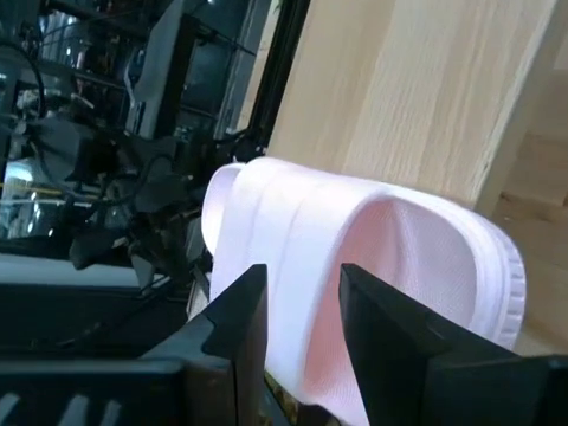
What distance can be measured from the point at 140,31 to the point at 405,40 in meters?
1.348

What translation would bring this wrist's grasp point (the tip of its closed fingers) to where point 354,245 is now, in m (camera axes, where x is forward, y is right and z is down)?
(0.035, 0.019, -0.007)

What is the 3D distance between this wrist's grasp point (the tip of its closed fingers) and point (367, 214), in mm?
46

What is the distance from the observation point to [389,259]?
0.486ft

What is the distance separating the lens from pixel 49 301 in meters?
3.045

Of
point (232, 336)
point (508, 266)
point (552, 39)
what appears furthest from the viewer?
point (552, 39)

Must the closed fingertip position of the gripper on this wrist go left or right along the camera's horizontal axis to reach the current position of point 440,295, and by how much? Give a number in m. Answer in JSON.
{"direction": "right", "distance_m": 0.043}

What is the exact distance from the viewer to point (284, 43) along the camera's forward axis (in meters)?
0.651

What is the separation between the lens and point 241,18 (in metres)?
3.469

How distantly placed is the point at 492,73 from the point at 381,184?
0.060 m

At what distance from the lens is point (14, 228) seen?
3.147 meters

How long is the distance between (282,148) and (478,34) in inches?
6.25

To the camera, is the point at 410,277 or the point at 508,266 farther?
the point at 410,277

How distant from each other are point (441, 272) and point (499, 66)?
0.277 ft

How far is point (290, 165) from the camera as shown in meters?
0.179

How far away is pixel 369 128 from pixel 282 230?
87 mm

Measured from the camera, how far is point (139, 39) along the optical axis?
1301mm

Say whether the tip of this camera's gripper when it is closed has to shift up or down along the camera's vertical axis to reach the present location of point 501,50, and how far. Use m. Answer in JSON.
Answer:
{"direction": "up", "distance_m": 0.081}

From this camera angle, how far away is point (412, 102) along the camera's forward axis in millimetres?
184

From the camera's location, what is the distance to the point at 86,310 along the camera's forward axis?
3086 mm

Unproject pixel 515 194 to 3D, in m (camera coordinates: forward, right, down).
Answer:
(0.280, 0.167, -0.013)

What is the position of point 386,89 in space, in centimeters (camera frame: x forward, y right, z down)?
(20.1, 5.3, -6.4)

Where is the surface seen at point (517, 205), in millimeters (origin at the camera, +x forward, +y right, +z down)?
(278, 167, -5)

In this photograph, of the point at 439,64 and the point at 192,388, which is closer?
the point at 192,388

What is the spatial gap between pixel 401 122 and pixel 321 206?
0.236 ft

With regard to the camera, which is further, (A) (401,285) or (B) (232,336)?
(A) (401,285)

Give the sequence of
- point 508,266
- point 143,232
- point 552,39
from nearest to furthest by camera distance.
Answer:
point 508,266 < point 552,39 < point 143,232
